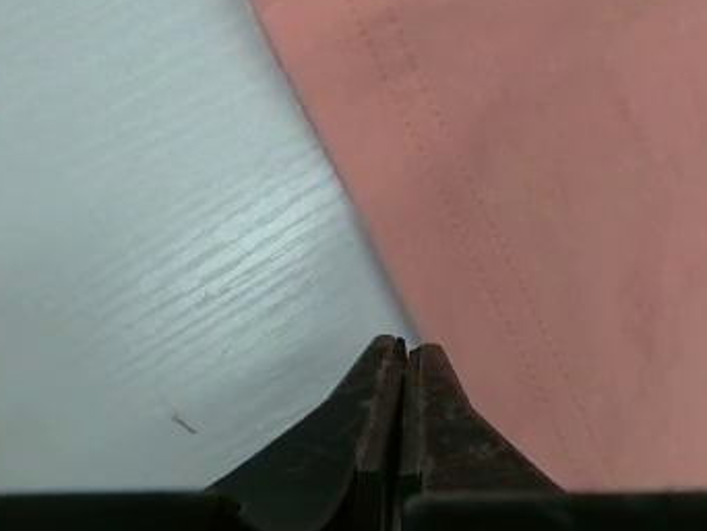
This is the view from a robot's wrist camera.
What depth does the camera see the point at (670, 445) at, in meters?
0.179 m
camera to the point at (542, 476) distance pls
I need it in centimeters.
8.4 cm
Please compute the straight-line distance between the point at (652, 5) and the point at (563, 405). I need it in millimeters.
90 mm
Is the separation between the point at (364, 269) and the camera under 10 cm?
nope
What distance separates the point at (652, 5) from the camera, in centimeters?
16.7 cm
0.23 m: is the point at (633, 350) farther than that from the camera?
nope
